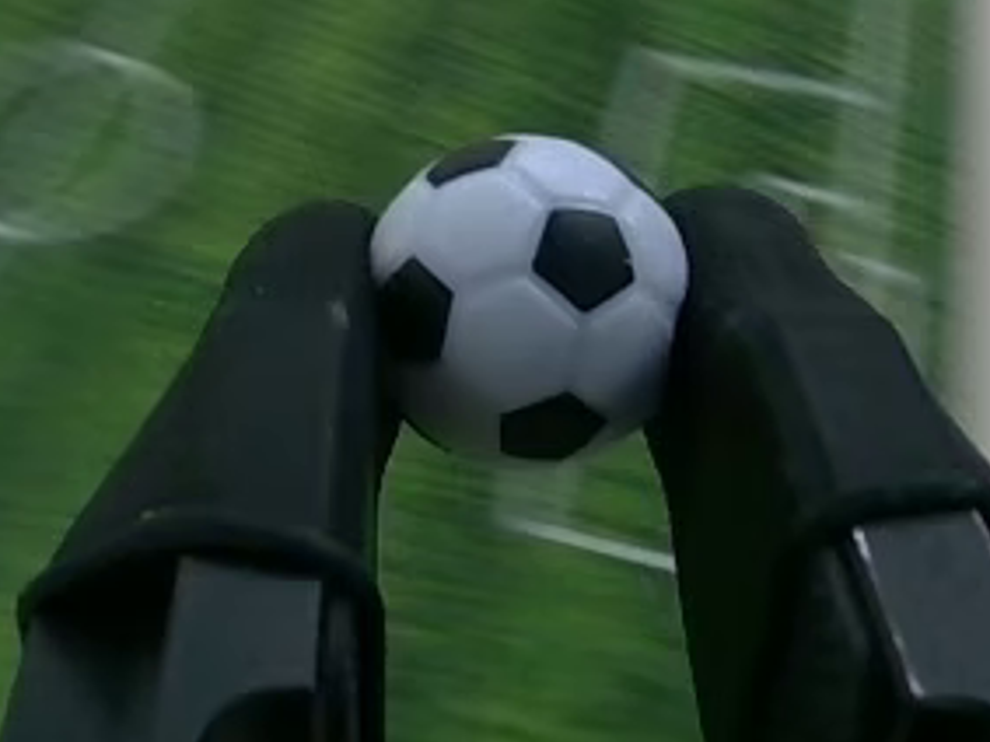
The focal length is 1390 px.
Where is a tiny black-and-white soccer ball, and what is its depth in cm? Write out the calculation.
Position in the image: (519, 292)
Endpoints: (507, 141), (564, 457)
Size in pixels = √((564 − 507)² + (457 − 141)²) = 321 px
Actual size ≈ 2.1 cm
Depth = focal length × actual size / size in pixels = 1390 × 2.1 / 321 = 9.1 cm
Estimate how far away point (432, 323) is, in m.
0.086
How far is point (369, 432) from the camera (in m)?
0.073
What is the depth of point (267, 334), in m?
0.076
